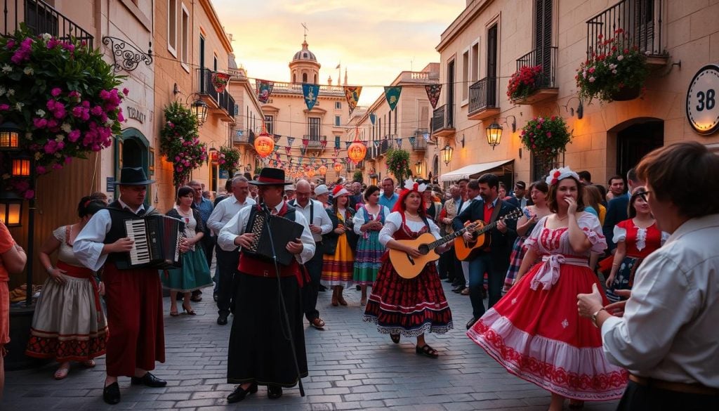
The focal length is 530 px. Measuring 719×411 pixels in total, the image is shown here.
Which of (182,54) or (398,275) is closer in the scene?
(398,275)

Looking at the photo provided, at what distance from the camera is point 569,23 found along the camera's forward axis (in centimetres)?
1373

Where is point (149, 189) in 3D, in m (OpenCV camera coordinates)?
(-5.12, -0.39, 12.98)

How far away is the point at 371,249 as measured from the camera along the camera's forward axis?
901cm

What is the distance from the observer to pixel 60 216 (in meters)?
8.07

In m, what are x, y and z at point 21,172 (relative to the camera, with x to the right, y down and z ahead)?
(-4.09, -0.40, 6.42)

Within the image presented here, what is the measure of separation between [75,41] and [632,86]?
31.0 feet

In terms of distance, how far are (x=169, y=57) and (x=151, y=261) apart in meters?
11.4

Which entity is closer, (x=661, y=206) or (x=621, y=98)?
(x=661, y=206)

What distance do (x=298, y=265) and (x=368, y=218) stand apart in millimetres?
3978

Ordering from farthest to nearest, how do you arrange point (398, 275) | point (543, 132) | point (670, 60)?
point (543, 132) > point (670, 60) > point (398, 275)

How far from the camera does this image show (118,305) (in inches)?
184

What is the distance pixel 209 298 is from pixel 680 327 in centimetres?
863

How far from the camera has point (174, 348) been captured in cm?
631

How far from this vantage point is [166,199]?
47.6ft

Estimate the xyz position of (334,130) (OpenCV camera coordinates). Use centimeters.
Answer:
(-340, -1026, 7256)

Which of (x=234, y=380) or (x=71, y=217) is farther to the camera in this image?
(x=71, y=217)

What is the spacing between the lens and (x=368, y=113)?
4819 cm

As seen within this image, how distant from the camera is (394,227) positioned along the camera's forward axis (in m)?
6.33

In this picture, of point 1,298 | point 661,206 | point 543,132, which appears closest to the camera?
point 661,206

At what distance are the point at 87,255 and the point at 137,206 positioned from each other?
2.18ft

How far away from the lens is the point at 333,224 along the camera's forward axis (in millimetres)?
8695

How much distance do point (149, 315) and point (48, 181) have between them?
13.9 ft
